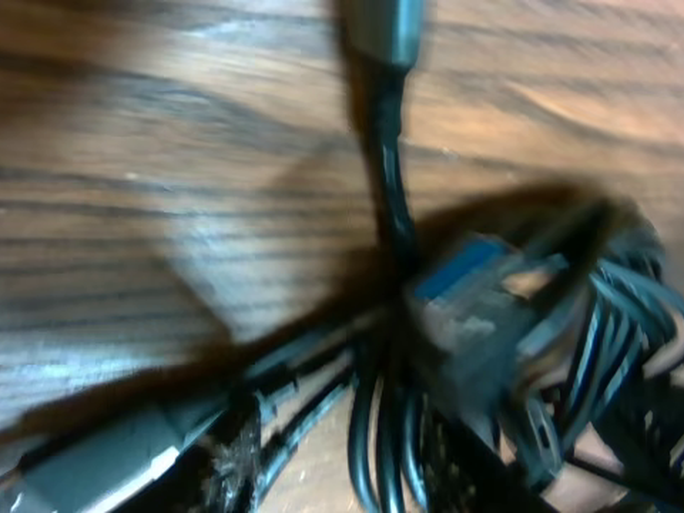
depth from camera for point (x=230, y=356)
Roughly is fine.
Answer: About 10cm.
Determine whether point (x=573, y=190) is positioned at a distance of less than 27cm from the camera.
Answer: Yes.
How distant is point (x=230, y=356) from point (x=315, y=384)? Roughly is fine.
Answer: About 3cm.
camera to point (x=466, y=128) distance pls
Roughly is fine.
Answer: About 9cm.
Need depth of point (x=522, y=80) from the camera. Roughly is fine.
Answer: About 9cm.
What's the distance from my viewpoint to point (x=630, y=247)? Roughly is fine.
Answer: About 13cm.
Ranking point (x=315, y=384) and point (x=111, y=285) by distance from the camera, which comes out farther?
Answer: Point (x=315, y=384).
